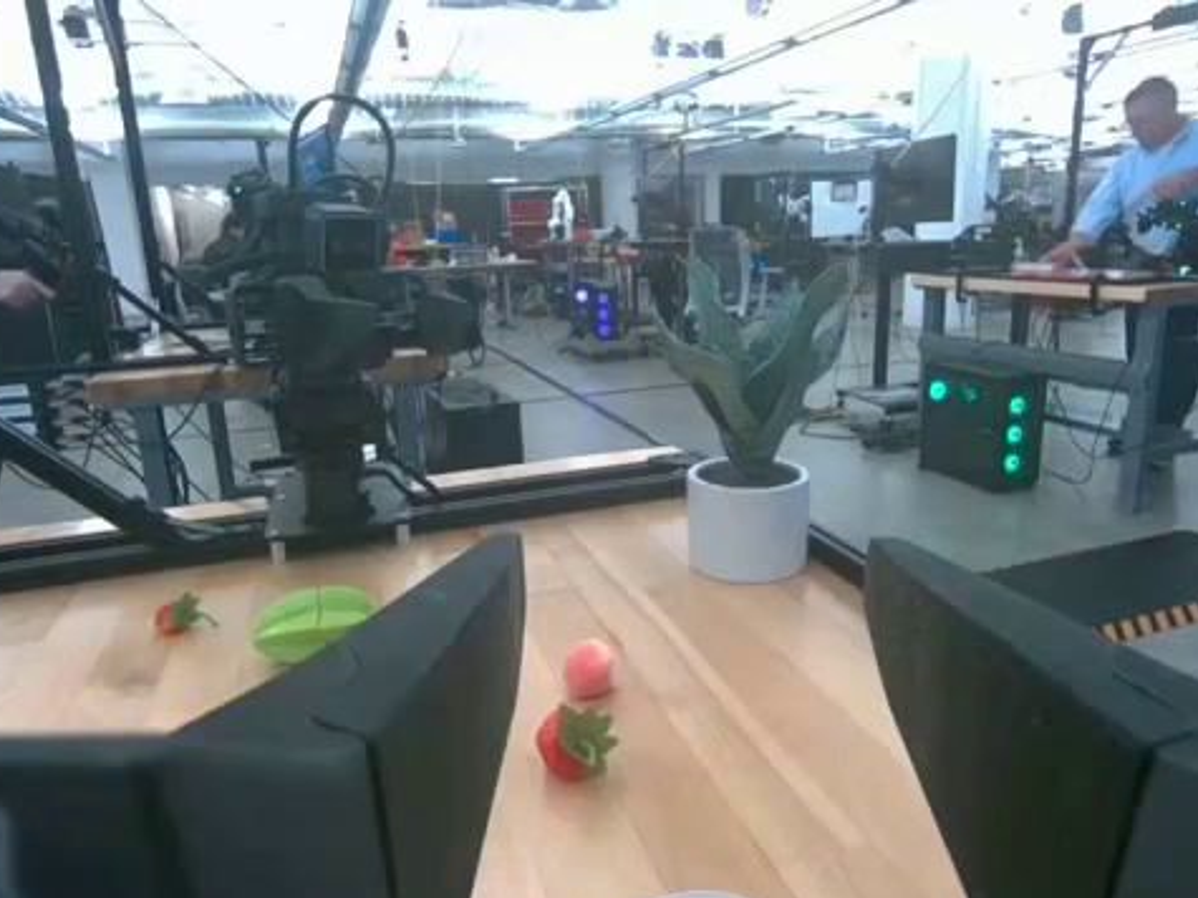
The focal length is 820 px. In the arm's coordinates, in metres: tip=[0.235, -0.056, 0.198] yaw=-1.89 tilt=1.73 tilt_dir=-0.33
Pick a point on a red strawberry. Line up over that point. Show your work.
Red strawberry: at (576, 742)
Where the gripper would land: below the image
Gap right in the image ≈ -0.032 m
Gap up in the image ≈ 0.259 m
Image right, in the arm's axes = (cos(yaw), sin(yaw)) = (cos(-1.89), sin(-1.89)) = (-0.314, -0.949)
Image up, in the arm's axes = (-sin(yaw), cos(yaw)) = (0.949, -0.314)
Move = gap right * image right + gap up * image up = -0.032 * (-0.314, -0.949) + 0.259 * (0.949, -0.314) = (0.256, -0.051) m
Goal = tip + move = (0.235, -0.056) + (0.256, -0.051) = (0.491, -0.107) m
Length of the move = sqrt(0.256^2 + (-0.051)^2) = 0.261 m
Lined up before moving (within 0.02 m)? 0.261 >= 0.02, so no
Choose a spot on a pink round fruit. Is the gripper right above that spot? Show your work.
Pink round fruit: at (588, 667)
Where the gripper would land: below the image
Gap right in the image ≈ -0.027 m
Gap up in the image ≈ 0.337 m
Image right, in the arm's axes = (cos(yaw), sin(yaw)) = (cos(-1.89), sin(-1.89)) = (-0.314, -0.949)
Image up, in the arm's axes = (-sin(yaw), cos(yaw)) = (0.949, -0.314)
Move = gap right * image right + gap up * image up = -0.027 * (-0.314, -0.949) + 0.337 * (0.949, -0.314) = (0.328, -0.080) m
Goal = tip + move = (0.235, -0.056) + (0.328, -0.080) = (0.563, -0.136) m
Length of the move = sqrt(0.328^2 + (-0.080)^2) = 0.338 m
Lined up (within 0.02 m)? 0.338 >= 0.02, so no
